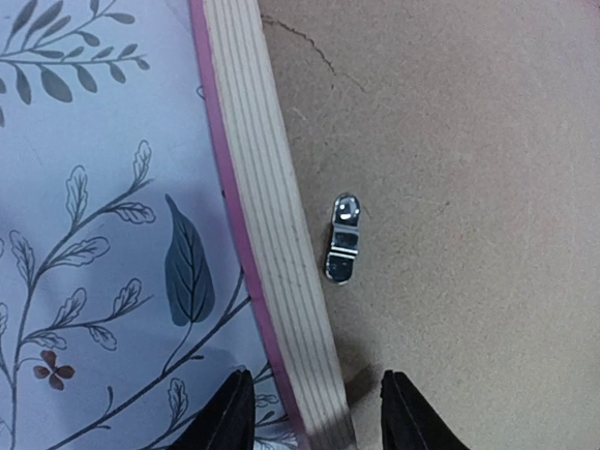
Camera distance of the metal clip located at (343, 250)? 9.5 cm
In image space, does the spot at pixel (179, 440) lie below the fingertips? yes
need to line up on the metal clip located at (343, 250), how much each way 0.7 cm right; 3.6 cm up
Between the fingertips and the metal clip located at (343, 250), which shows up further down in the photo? the fingertips
